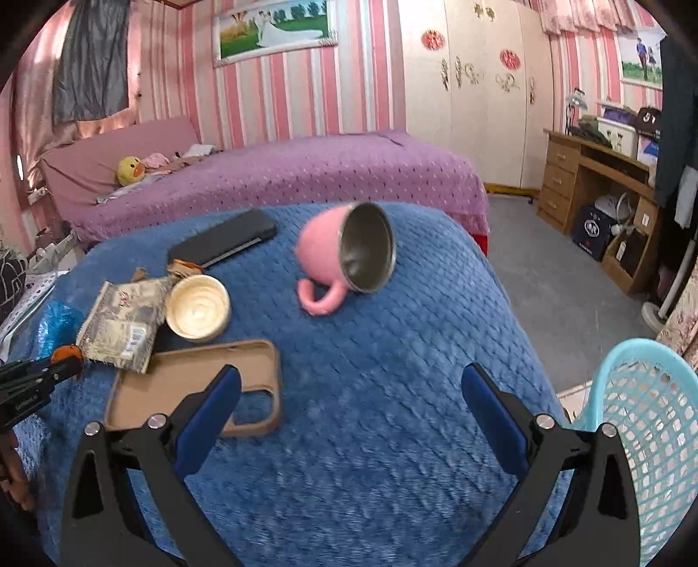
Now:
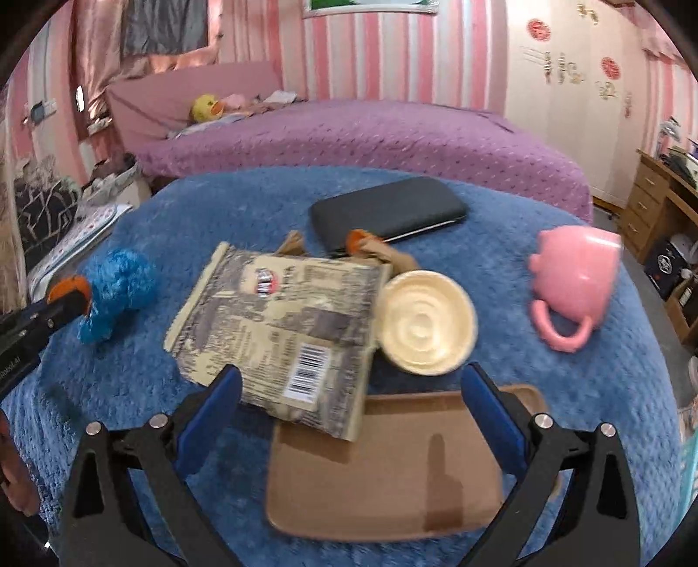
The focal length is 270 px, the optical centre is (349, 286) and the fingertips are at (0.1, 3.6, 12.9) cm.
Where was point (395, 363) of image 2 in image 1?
[177, 334]
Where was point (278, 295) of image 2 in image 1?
[128, 305]
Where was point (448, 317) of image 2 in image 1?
[214, 303]
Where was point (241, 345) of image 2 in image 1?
[109, 334]
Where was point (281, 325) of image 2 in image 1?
[125, 319]
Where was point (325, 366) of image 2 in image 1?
[141, 338]
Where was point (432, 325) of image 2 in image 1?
[205, 310]
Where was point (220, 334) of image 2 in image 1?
[101, 331]
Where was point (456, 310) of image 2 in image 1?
[218, 297]
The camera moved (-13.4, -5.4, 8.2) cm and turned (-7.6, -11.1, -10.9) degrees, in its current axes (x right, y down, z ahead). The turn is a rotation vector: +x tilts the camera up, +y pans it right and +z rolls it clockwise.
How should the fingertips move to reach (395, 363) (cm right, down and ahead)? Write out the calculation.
Same point in image 1: (177, 334)
Lens distortion: too large to triangulate
Depth by eye ≈ 13.8 cm
Right of the camera ≈ 2.4 cm
Down from the camera ≈ 4.1 cm
Offset = (right, down, depth) - fingertips = (2.4, 4.1, 13.8) - (0.1, 3.6, 12.9) = (2.3, 0.5, 0.9) cm
Between the fingers? maybe
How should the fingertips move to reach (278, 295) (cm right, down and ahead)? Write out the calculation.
Same point in image 1: (128, 305)
Lens distortion: too large to triangulate
Depth by eye ≈ 15.2 cm
Right of the camera = (x - centre x) · depth / focal length = (278 - 349) · 15.2 / 270 = -4.0 cm
Down from the camera = (y - centre y) · depth / focal length = (295 - 286) · 15.2 / 270 = 0.5 cm
Offset = (right, down, depth) - fingertips = (-4.0, 0.5, 15.2) - (0.1, 3.6, 12.9) = (-4.1, -3.1, 2.3) cm
Between the fingers? no
